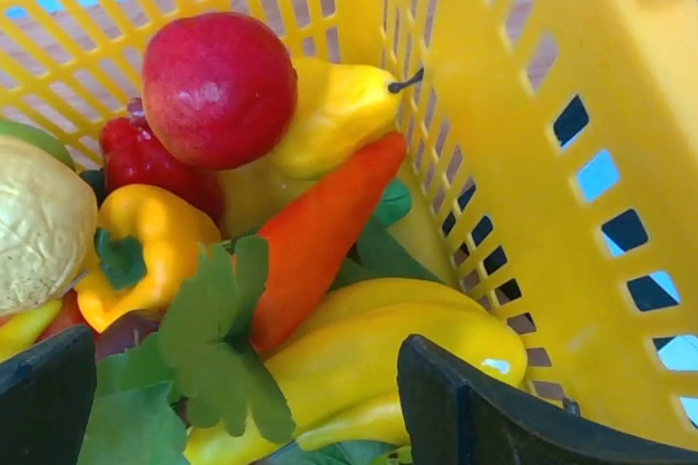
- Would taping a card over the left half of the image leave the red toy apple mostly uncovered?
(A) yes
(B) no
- B
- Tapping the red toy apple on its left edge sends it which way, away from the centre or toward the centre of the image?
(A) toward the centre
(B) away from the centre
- A
